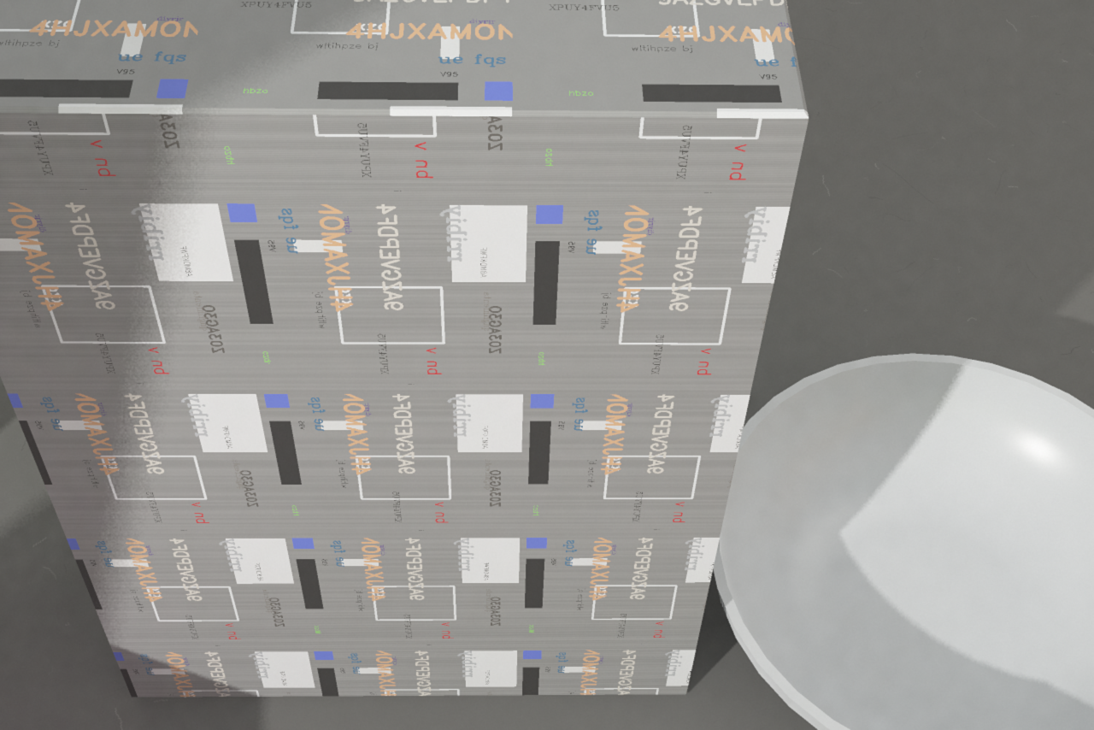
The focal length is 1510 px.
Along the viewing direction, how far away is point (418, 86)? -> 10.7 inches.
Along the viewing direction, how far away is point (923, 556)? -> 18.7 inches.
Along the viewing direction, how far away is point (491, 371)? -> 12.8 inches.
